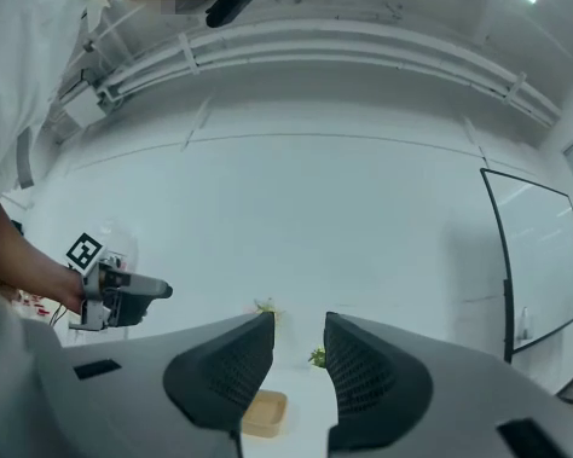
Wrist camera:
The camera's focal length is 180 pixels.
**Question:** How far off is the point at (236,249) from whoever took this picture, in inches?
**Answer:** 39.3 in from the camera.

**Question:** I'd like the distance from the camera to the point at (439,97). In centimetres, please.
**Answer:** The camera is 133.9 cm from the point at (439,97).

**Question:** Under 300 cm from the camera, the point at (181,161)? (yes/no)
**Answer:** Yes

